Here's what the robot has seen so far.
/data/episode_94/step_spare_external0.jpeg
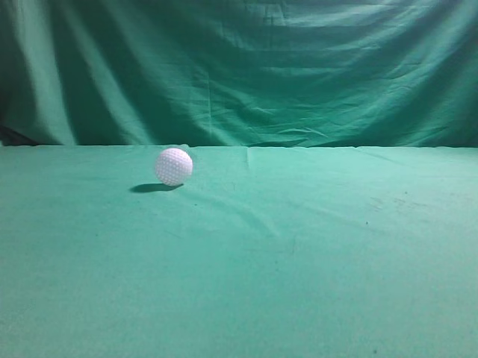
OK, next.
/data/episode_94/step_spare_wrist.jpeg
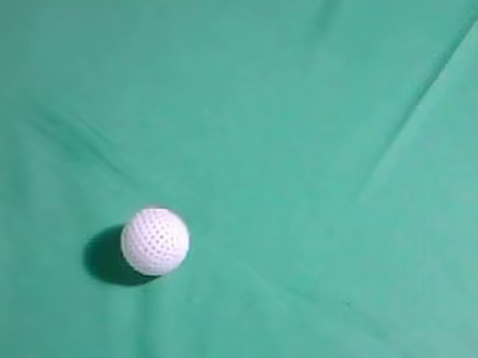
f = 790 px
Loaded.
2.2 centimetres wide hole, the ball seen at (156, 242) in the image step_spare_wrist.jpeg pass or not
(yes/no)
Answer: no
